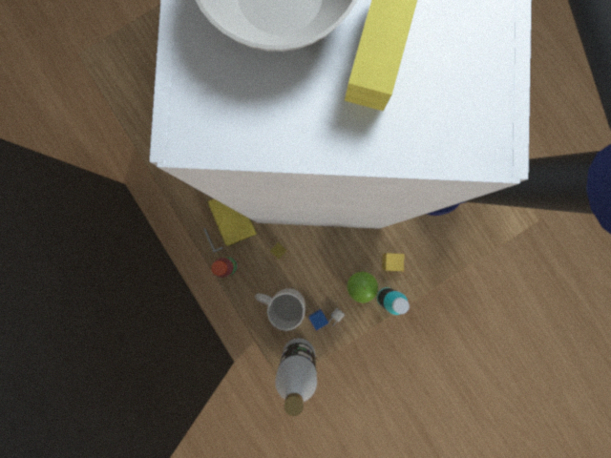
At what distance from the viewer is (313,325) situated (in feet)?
2.895

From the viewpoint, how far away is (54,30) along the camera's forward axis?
73.27 inches

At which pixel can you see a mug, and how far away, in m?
(284, 308), 0.913 m

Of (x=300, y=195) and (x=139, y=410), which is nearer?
(x=300, y=195)

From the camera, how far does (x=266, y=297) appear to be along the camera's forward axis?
2.924 ft

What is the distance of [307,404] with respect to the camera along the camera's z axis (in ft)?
5.758

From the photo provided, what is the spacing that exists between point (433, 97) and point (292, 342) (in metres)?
0.686

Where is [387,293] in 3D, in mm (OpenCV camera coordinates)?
(172, 136, 838)

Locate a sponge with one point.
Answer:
[231, 223]

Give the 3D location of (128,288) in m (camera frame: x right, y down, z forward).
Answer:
(-0.557, 0.188, 1.252)

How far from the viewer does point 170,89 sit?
0.317 m

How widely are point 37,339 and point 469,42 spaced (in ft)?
2.897

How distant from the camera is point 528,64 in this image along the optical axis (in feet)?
1.035

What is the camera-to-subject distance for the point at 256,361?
1768 millimetres

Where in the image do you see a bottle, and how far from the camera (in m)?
(392, 301), 0.794 m

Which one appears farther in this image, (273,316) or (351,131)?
(273,316)

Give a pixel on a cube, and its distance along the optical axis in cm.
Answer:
(318,320), 88.3 cm

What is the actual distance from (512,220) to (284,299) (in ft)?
1.834

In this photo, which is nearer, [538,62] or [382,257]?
[382,257]

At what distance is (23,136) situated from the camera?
183.4 cm

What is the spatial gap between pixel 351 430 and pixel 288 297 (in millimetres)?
1133
